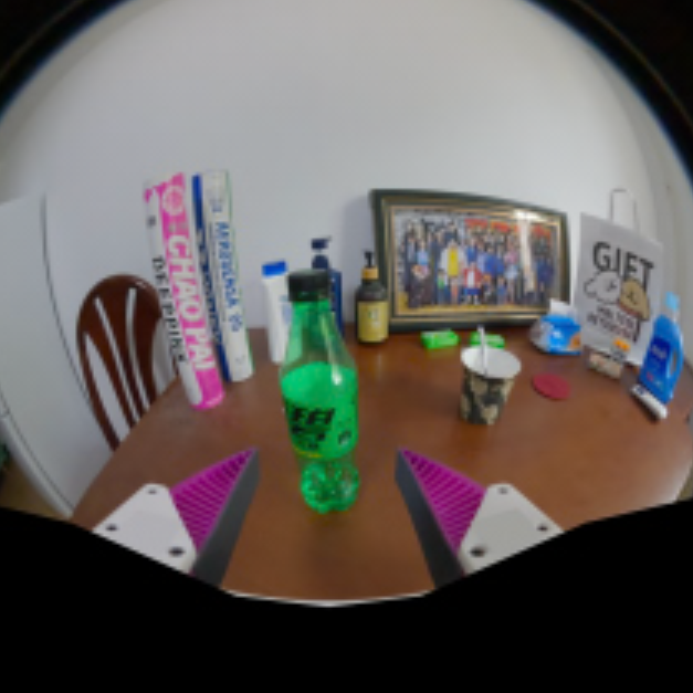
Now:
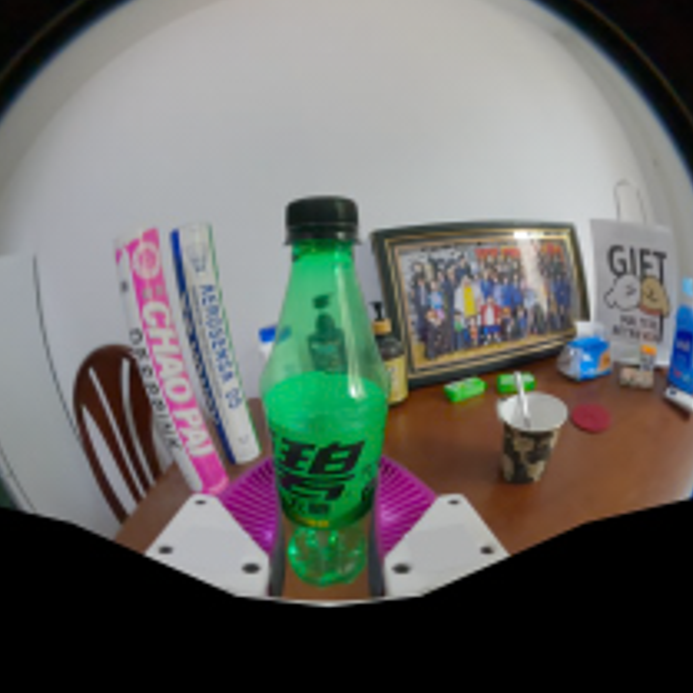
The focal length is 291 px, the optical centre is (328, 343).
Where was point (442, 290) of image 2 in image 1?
[430, 249]
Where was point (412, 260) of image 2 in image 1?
[405, 219]
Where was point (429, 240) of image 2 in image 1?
[423, 203]
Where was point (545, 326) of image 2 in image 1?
[523, 299]
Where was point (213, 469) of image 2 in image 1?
[213, 383]
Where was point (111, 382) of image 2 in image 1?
[116, 311]
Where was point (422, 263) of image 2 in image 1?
[414, 223]
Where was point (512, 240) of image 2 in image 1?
[502, 216]
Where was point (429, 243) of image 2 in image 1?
[422, 206]
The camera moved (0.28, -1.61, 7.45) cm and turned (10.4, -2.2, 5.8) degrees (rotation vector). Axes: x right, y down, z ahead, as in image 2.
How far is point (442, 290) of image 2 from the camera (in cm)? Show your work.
In image 1: (430, 249)
Lens distortion: too large to triangulate
Depth by eye ≈ 60.6 cm
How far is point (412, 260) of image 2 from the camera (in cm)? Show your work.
In image 1: (405, 219)
Lens distortion: too large to triangulate
Depth by eye ≈ 60.9 cm
